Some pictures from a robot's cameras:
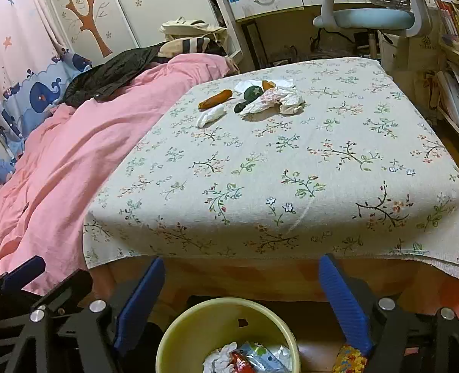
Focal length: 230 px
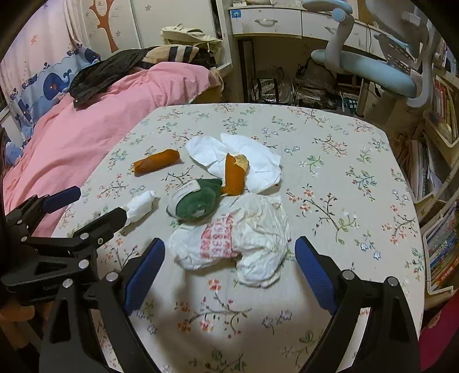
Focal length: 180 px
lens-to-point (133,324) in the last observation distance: 10.5 cm
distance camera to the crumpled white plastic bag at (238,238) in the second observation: 12.1 cm
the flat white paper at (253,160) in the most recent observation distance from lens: 19.9 cm
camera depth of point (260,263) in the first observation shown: 27.2 cm
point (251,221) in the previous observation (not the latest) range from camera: 21.2 cm
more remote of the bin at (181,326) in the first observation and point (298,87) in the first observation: point (298,87) in the first observation
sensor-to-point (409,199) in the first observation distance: 15.5 cm
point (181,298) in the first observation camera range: 46.3 cm
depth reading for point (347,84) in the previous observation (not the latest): 35.9 cm
